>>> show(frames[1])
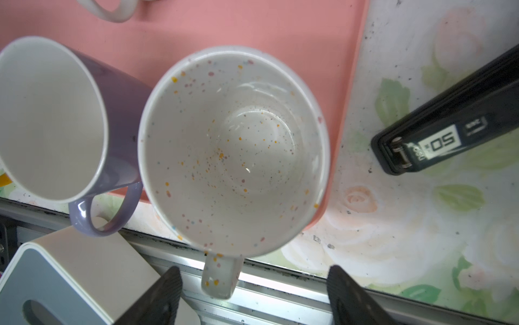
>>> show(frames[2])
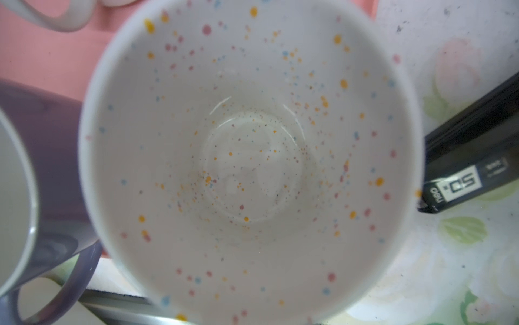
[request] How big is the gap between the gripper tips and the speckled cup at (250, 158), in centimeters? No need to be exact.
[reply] 7
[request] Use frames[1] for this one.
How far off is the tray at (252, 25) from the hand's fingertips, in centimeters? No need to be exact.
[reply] 18
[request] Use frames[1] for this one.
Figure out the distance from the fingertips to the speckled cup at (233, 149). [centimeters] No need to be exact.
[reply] 10
